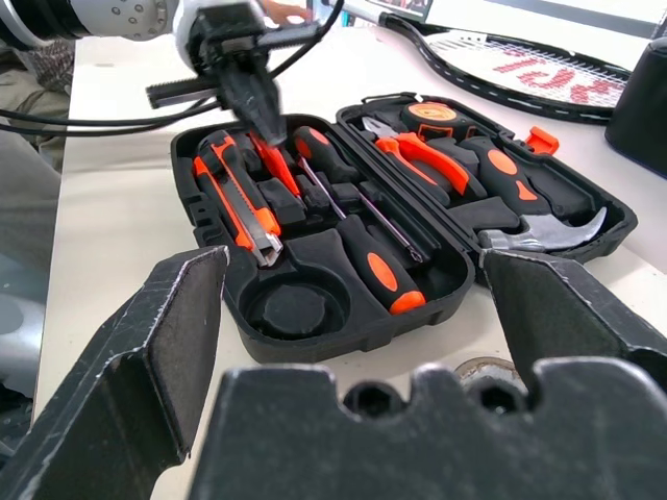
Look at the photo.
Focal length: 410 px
What's the camera depth reading for pixel (x=342, y=48)? I need it in centimetres.
Around 66.4 centimetres
Is pixel (x=204, y=223) out past 40 centimetres from the camera? Reply YES or NO.
NO
how far is pixel (x=342, y=48) from pixel (x=207, y=268) in real life
I need it in centimetres.
Around 66.1 centimetres
Along the viewing direction, how far away is pixel (x=503, y=192)? I need it in centimetres.
Around 30.5 centimetres
